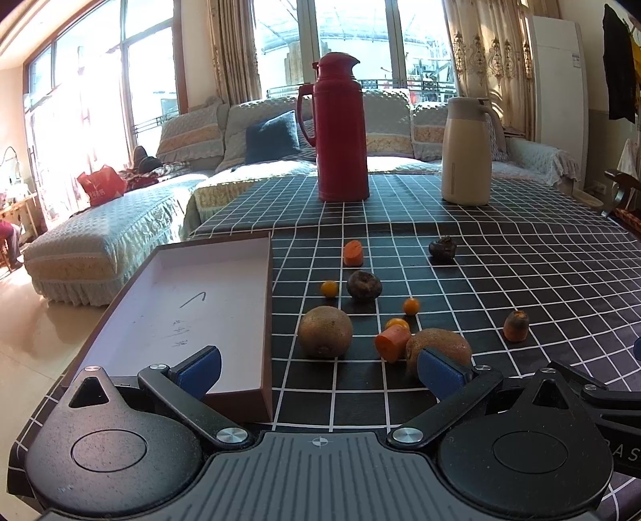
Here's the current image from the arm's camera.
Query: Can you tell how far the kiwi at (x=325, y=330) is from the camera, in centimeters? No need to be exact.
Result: ~26 cm.
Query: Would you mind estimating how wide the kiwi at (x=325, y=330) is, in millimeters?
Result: ~49 mm.
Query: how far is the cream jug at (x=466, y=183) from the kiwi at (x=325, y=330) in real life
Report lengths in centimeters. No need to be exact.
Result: ~53 cm.
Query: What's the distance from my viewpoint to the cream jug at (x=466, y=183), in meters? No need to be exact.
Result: ~0.60 m.
